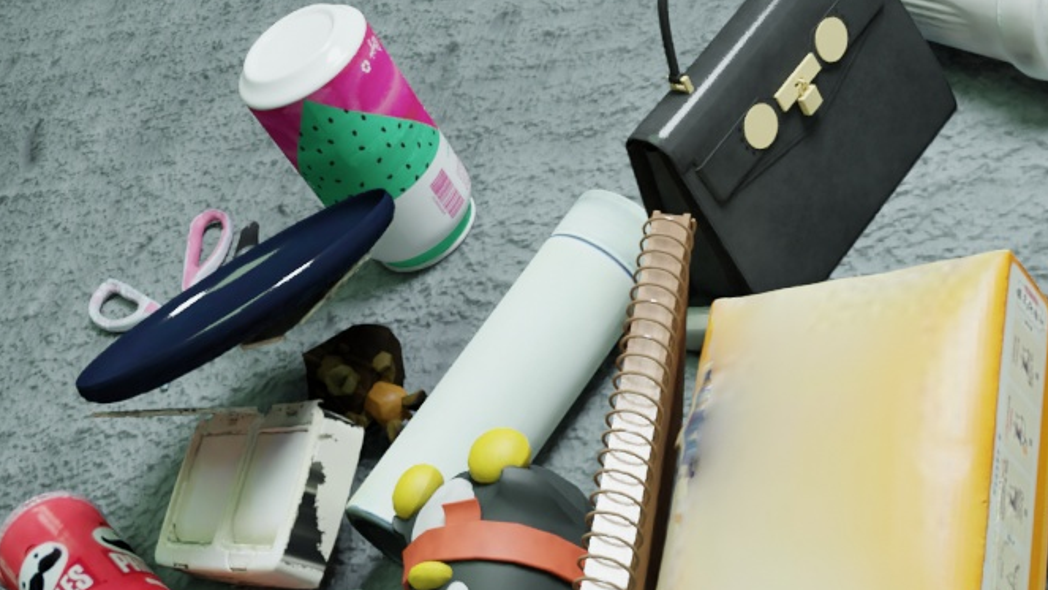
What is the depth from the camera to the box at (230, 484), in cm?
80.1
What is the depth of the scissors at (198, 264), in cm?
104.9
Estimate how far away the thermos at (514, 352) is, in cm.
78.5
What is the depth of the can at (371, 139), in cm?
91.1
